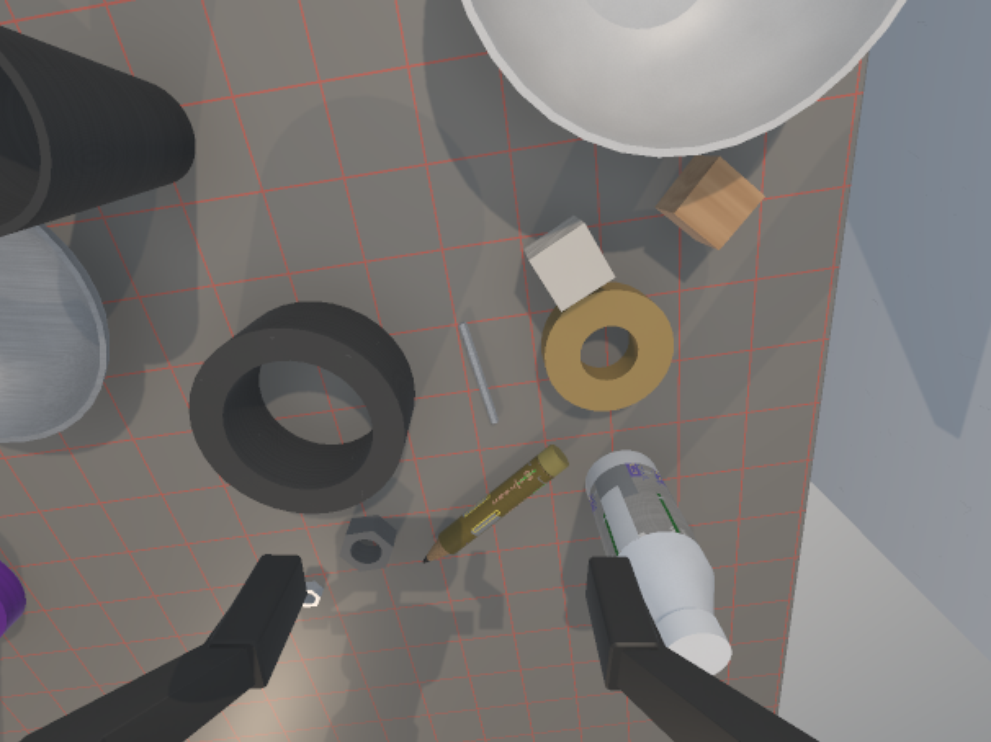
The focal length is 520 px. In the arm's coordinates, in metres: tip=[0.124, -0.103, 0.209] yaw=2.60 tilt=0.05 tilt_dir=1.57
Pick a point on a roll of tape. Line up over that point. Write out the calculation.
Roll of tape: at (620, 375)
Spot straight below the gripper: (465, 325)
Gap right in the picture ≈ 0.088 m
Gap up in the picture ≈ -0.025 m
Picture right, in the arm's axes = (cos(yaw), sin(yaw)) = (cos(2.60), sin(2.60)) = (-0.857, 0.516)
Picture up, in the arm's axes = (-sin(yaw), cos(yaw)) = (-0.516, -0.857)
Move = gap right × picture right + gap up × picture up = 0.088 × (-0.857, 0.516) + (-0.025) × (-0.516, -0.857) = (-0.063, 0.067) m
Goal = tip + move = (0.124, -0.103) + (-0.063, 0.067) = (0.061, -0.036) m
Distance to move = √((-0.063)² + 0.067²) = 0.092 m
Lined up before moving (within 0.02 m)? 0.092 ≥ 0.02, so no
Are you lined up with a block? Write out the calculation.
Block: at (569, 262)
Spot straight below the gripper: (465, 325)
Gap right in the picture ≈ 0.052 m
Gap up in the picture ≈ 0.040 m
Picture right, in the arm's axes = (cos(yaw), sin(yaw)) = (cos(2.60), sin(2.60)) = (-0.857, 0.516)
Picture up, in the arm's axes = (-sin(yaw), cos(yaw)) = (-0.516, -0.857)
Move = gap right × picture right + gap up × picture up = 0.052 × (-0.857, 0.516) + 0.040 × (-0.516, -0.857) = (-0.065, -0.007) m
Goal = tip + move = (0.124, -0.103) + (-0.065, -0.007) = (0.059, -0.110) m
Distance to move = √((-0.065)² + (-0.007)²) = 0.065 m
Lined up (within 0.02 m)? 0.065 ≥ 0.02, so no
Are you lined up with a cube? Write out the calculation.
Cube: at (710, 200)
Spot straight below the gripper: (465, 325)
Gap right in the picture ≈ 0.116 m
Gap up in the picture ≈ 0.069 m
Picture right, in the arm's axes = (cos(yaw), sin(yaw)) = (cos(2.60), sin(2.60)) = (-0.857, 0.516)
Picture up, in the arm's axes = (-sin(yaw), cos(yaw)) = (-0.516, -0.857)
Move = gap right × picture right + gap up × picture up = 0.116 × (-0.857, 0.516) + 0.069 × (-0.516, -0.857) = (-0.135, 0.001) m
Goal = tip + move = (0.124, -0.103) + (-0.135, 0.001) = (-0.011, -0.102) m
Distance to move = √((-0.135)² + 0.001²) = 0.135 m
Lined up (within 0.02 m)? 0.135 ≥ 0.02, so no
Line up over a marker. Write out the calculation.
Marker: at (499, 502)
Spot straight below the gripper: (465, 325)
Gap right in the picture ≈ 0.021 m
Gap up in the picture ≈ -0.114 m
Picture right, in the arm's axes = (cos(yaw), sin(yaw)) = (cos(2.60), sin(2.60)) = (-0.857, 0.516)
Picture up, in the arm's axes = (-sin(yaw), cos(yaw)) = (-0.516, -0.857)
Move = gap right × picture right + gap up × picture up = 0.021 × (-0.857, 0.516) + (-0.114) × (-0.516, -0.857) = (0.041, 0.109) m
Goal = tip + move = (0.124, -0.103) + (0.041, 0.109) = (0.165, 0.006) m
Distance to move = √(0.041² + 0.109²) = 0.116 m
Lined up before moving (within 0.02 m)? 0.116 ≥ 0.02, so no
